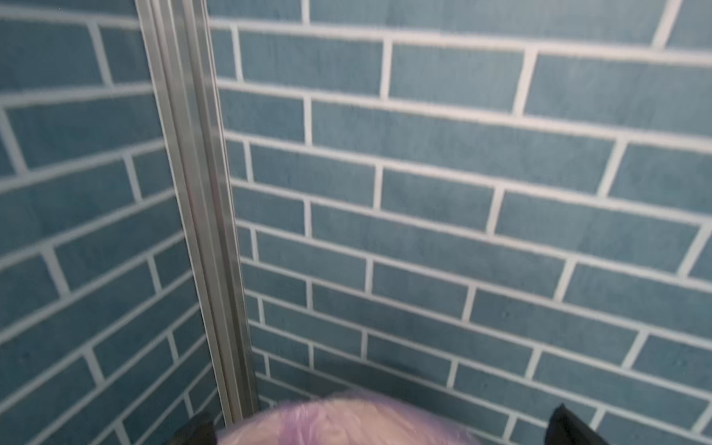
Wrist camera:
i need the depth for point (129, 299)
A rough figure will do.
about 30 centimeters

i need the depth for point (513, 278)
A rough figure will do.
about 26 centimeters

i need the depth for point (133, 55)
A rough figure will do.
about 27 centimeters

